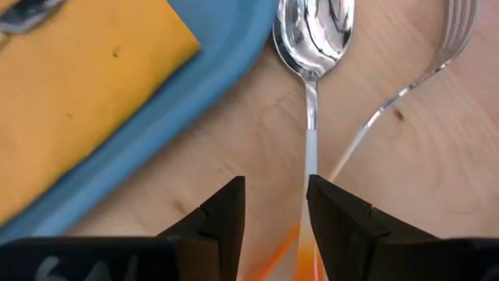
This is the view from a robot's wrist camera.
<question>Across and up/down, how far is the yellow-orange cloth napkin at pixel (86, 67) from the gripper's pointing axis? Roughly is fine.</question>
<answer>The gripper should go 11 cm to the left and 4 cm up.</answer>
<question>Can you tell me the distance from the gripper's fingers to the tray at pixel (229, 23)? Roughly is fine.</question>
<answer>Distance is 9 cm.</answer>
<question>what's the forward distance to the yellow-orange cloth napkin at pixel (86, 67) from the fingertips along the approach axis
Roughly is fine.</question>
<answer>Still 6 cm.</answer>
